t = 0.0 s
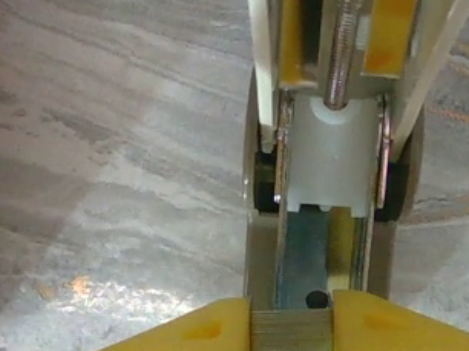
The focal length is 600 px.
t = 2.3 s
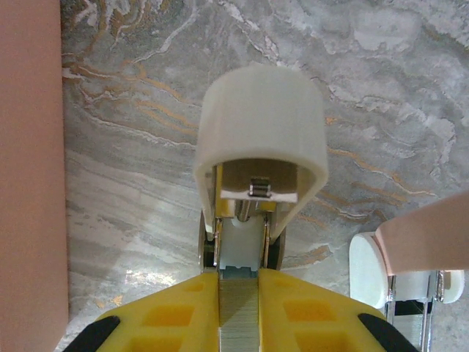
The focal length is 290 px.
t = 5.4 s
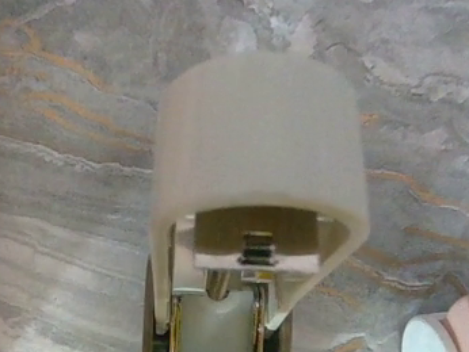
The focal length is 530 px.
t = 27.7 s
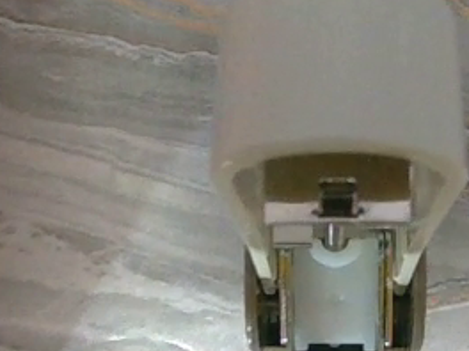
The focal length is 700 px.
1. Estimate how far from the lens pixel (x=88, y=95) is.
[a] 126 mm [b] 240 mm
[a]
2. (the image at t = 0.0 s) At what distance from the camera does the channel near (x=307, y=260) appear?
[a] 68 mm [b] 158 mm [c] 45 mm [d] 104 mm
[d]
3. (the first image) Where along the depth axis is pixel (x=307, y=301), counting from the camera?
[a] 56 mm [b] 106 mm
[b]
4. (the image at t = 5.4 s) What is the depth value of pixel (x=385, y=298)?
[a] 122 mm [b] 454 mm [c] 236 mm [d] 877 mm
[a]
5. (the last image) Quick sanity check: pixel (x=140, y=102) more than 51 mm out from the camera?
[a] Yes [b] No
[a]
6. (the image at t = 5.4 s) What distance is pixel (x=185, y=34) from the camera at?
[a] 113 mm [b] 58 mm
[a]
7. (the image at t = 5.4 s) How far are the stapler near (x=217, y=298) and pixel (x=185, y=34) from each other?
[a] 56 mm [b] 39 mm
[a]
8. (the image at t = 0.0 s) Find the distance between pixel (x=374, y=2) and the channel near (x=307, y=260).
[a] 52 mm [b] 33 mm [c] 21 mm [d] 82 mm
[a]
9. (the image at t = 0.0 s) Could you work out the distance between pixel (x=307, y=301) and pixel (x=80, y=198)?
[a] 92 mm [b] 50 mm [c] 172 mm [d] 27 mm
[b]
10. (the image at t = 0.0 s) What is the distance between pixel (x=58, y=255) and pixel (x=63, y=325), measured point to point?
15 mm
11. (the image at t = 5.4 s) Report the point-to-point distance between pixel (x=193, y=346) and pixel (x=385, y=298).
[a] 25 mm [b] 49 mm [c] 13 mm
[b]
